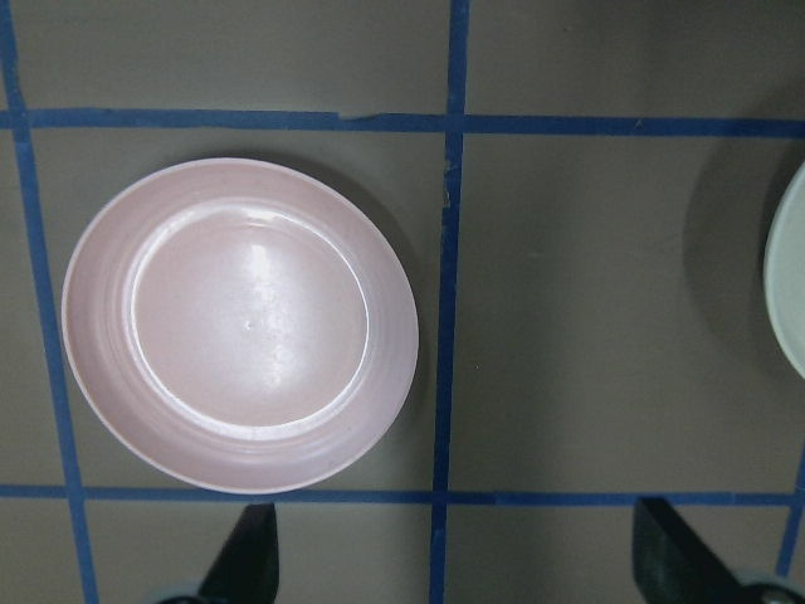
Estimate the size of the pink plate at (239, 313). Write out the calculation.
Actual size ≈ 20.7 cm
Opposite edges: (113, 199), (365, 451)
Size in the image = sqrt((365 - 113)^2 + (451 - 199)^2) = 356 px
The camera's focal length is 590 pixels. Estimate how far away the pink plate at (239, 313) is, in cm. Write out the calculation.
Distance from the camera = focal length * actual size / size in the image = 590 * 20.7 / 356 = 34.3 cm
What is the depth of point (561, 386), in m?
0.38
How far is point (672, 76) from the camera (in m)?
0.32
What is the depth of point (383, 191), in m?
0.34
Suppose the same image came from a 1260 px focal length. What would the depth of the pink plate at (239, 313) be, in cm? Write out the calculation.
Distance from the camera = focal length * actual size / size in the image = 1260 * 20.7 / 356 = 73.3 cm
